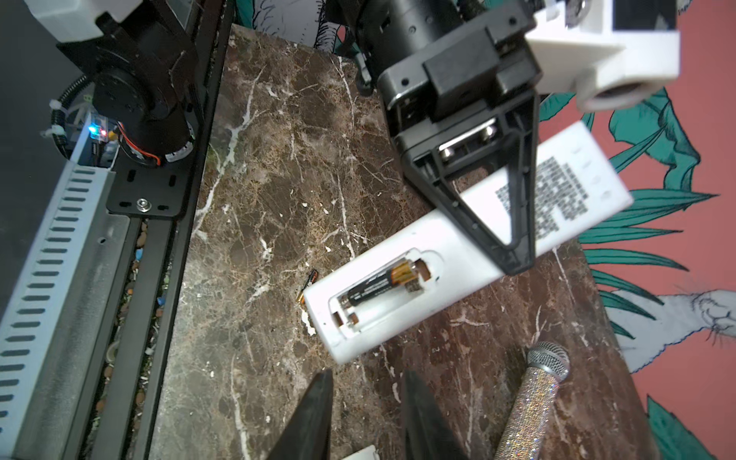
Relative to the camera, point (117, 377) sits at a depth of 24.0 centimetres.
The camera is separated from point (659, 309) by 45.8 centimetres.
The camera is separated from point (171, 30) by 22.9 centimetres.
